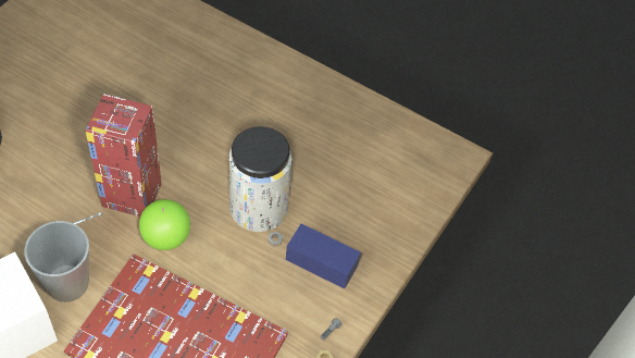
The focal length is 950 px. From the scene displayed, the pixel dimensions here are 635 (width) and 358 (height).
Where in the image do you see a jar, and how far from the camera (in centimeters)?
(259,179), 127.1 centimeters

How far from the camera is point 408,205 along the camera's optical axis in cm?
142.7

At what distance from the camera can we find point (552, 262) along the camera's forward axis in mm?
2309

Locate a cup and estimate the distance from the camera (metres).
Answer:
(58, 257), 1.306 metres

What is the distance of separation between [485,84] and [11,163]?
1523 millimetres

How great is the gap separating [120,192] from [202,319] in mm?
218

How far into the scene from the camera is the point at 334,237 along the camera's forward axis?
54.57 inches

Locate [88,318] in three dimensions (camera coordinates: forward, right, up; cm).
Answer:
(127.5, -30.9, -18.8)

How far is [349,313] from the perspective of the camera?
1.32 metres

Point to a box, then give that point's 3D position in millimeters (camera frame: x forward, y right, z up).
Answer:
(8, 310), at (1179, -388, -165)

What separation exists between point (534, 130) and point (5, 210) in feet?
5.11

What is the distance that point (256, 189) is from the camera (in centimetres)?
128.6

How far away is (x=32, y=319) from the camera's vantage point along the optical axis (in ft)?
3.88

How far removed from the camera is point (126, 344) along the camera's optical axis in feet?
4.13

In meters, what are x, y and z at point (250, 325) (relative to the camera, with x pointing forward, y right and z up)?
(1.286, -0.090, -0.198)

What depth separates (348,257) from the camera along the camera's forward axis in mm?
1323

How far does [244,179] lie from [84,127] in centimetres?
33.6
